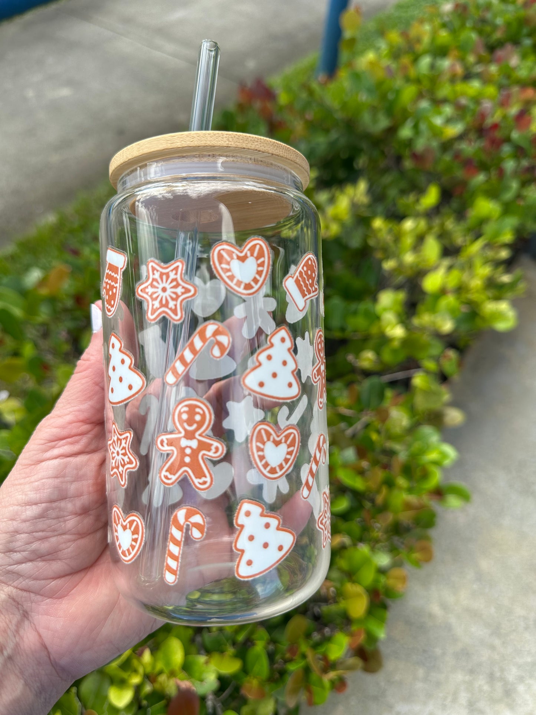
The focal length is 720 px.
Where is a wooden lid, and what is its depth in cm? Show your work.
Pixel: (209, 147)
Edge pixels: (118, 151), (306, 158)
Size in the image = sqrt((306 - 118)**2 + (158 - 151)**2) = 188 px
Physical size ~ 5.9 cm
Depth = focal length * physical size / size in the image = 720 * 5.9 / 188 = 22.6 cm
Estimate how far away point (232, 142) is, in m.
0.22
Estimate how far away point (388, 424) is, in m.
0.34
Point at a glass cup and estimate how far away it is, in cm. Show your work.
Pixel: (215, 378)
Edge pixels: (208, 131), (222, 621)
Size in the image = sqrt((222 - 208)**2 + (621 - 131)**2) = 490 px
Physical size ~ 16.7 cm
Depth = focal length * physical size / size in the image = 720 * 16.7 / 490 = 24.5 cm
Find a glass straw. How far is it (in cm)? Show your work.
Pixel: (188, 259)
Edge pixels: (146, 572), (210, 40)
Size in the image = sqrt((210 - 146)**2 + (572 - 40)**2) = 536 px
Physical size ~ 18.4 cm
Depth = focal length * physical size / size in the image = 720 * 18.4 / 536 = 24.7 cm
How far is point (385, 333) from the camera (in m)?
0.35
